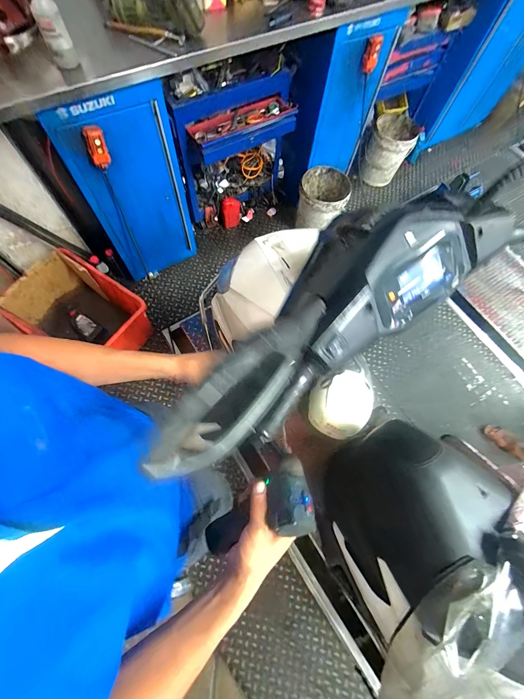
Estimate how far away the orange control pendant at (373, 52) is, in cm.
130.7
